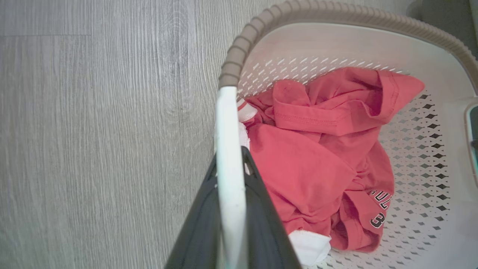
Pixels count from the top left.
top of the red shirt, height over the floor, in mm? About 124 mm
